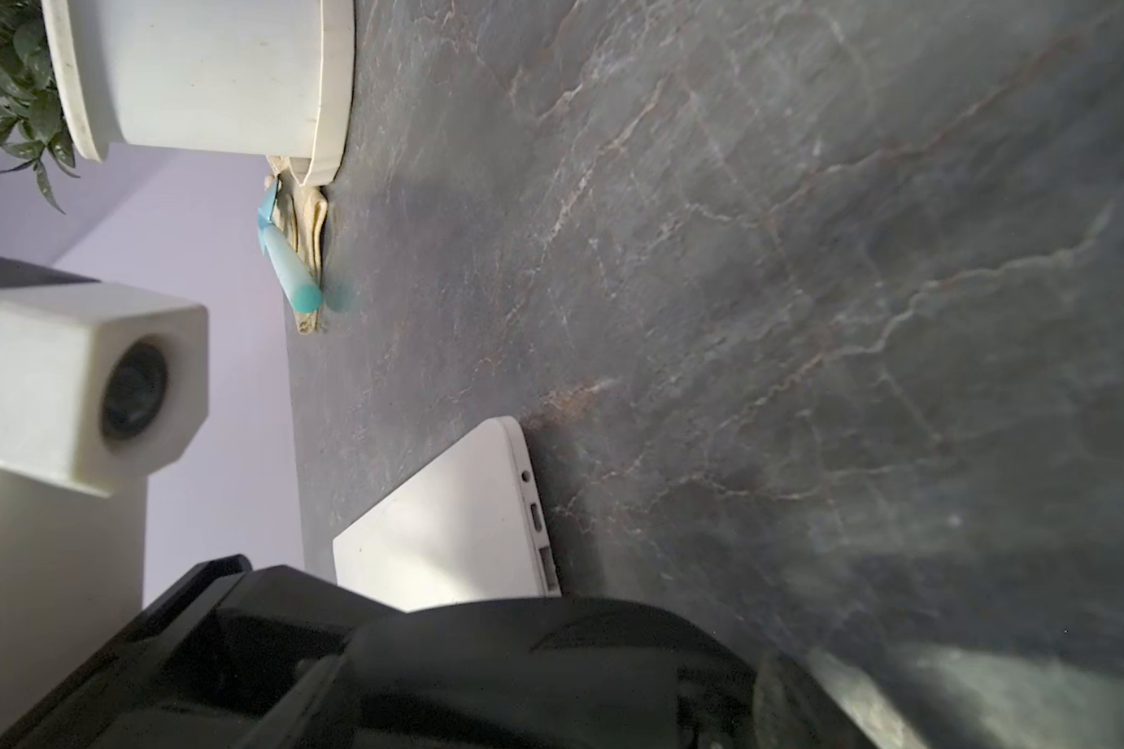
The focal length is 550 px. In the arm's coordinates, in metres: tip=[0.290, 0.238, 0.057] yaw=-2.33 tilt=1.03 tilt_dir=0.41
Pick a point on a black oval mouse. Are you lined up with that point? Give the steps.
Black oval mouse: at (571, 666)
Going straight down, the gripper lands at: (557, 690)
Gap right in the image: about 0.001 m
Gap up in the image: about 0.004 m
Image right, in the arm's axes = (cos(yaw), sin(yaw)) = (cos(-2.33), sin(-2.33)) = (-0.688, -0.725)
Image up, in the arm's axes = (-sin(yaw), cos(yaw)) = (0.725, -0.688)
Move = gap right * image right + gap up * image up = 0.001 * (-0.688, -0.725) + 0.004 * (0.725, -0.688) = (0.002, -0.003) m
Goal = tip + move = (0.290, 0.238) + (0.002, -0.003) = (0.292, 0.235) m
Length of the move = sqrt(0.002^2 + (-0.003)^2) = 0.004 m
Lined up (within 0.02 m)? 0.004 < 0.02, so yes
